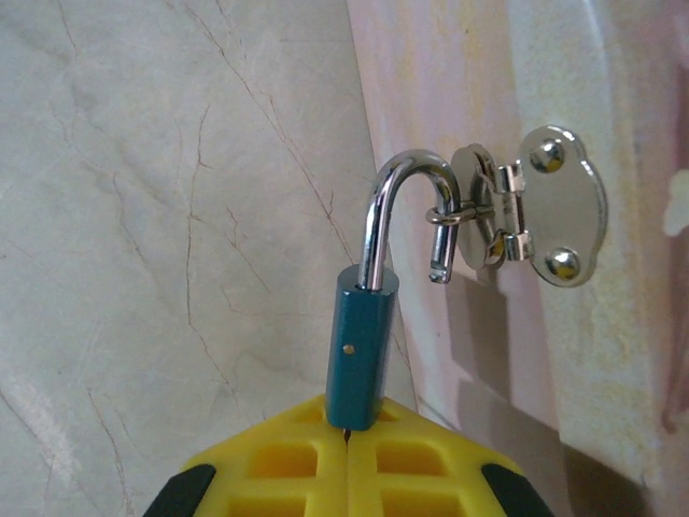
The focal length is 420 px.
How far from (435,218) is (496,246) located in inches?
0.44

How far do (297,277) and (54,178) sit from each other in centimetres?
6.9

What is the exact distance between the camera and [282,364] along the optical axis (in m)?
0.130

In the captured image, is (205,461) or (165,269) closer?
(205,461)

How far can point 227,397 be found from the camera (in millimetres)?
126

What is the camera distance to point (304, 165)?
0.409 ft

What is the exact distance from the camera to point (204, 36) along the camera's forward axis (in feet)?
0.370

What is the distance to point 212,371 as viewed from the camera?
0.124m

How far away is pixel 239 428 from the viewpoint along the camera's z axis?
0.128 metres

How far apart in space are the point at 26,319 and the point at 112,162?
4.6cm

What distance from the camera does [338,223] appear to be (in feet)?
0.426

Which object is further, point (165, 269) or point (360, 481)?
point (165, 269)

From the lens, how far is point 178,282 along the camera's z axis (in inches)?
4.65

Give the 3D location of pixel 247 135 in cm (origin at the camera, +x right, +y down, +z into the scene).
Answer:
(-2.6, -3.5, 11.9)

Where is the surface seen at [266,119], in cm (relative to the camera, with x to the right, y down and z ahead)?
(-2.1, -4.0, 12.0)

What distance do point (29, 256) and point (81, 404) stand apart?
4.2 cm

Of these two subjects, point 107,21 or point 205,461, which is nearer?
point 205,461

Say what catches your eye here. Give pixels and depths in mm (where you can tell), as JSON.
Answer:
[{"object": "pink tin", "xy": [452, 97]}, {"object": "padlock", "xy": [363, 345], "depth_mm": 70}, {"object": "clasp", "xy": [538, 210]}]
